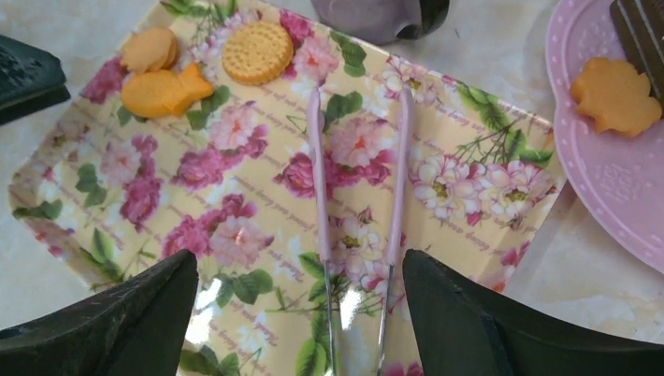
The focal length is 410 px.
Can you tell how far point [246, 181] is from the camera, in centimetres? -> 24.4 centimetres.
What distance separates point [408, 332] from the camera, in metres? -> 0.200 metres.
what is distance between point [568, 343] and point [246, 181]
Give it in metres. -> 0.203 metres.
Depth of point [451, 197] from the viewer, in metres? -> 0.220 metres.
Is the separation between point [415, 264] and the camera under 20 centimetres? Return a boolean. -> True
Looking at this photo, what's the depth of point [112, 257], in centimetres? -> 24.5 centimetres.
